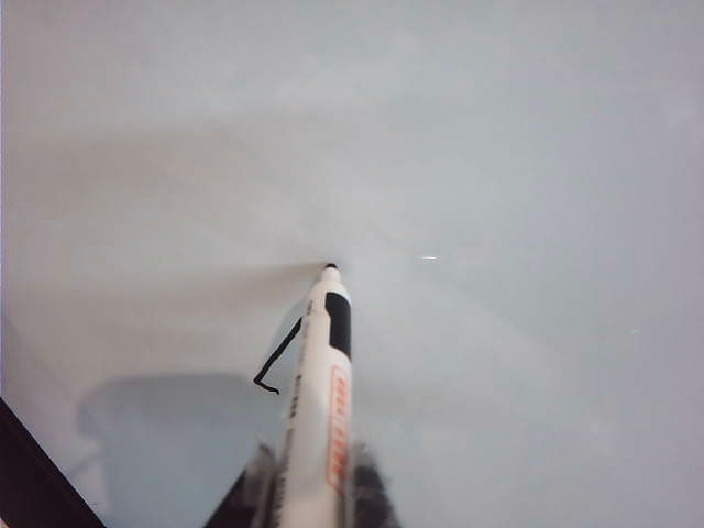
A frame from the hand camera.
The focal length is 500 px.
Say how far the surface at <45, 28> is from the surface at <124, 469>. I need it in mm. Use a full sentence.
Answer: Measured point to point, the surface at <45, 28> and the surface at <124, 469> are 224 mm apart.
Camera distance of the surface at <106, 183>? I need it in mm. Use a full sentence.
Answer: Looking through the camera, the surface at <106, 183> is about 230 mm away.
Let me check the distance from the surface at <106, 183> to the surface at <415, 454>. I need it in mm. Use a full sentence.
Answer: The estimated distance from the surface at <415, 454> to the surface at <106, 183> is 185 mm.
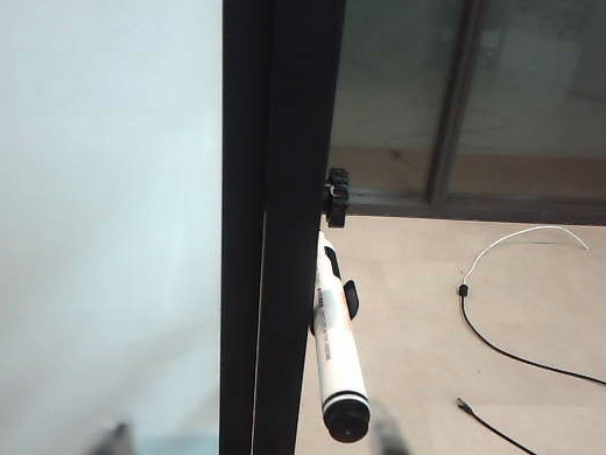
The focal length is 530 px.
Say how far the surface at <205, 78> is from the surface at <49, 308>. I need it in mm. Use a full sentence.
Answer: Measured point to point, the surface at <205, 78> and the surface at <49, 308> are 118 mm apart.
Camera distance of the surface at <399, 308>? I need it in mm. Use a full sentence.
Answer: Looking through the camera, the surface at <399, 308> is about 1584 mm away.
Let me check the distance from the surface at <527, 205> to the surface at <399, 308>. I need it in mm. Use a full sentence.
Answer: The estimated distance from the surface at <399, 308> to the surface at <527, 205> is 856 mm.
